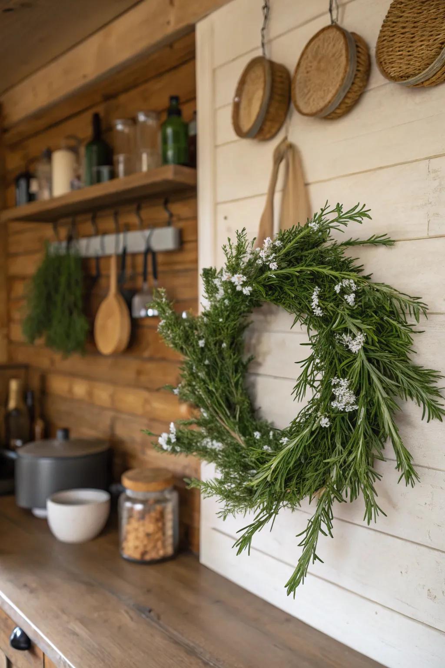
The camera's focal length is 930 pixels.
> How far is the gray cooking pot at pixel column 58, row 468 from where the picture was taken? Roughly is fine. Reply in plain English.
Around 8 ft.
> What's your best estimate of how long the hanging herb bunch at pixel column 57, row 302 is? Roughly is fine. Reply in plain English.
Looks like 1 ft.
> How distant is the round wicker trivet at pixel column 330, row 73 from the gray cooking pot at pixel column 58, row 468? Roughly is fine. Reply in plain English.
I get 4 ft.
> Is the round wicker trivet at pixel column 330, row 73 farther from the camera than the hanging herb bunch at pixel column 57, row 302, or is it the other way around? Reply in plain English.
The hanging herb bunch is the farther one.
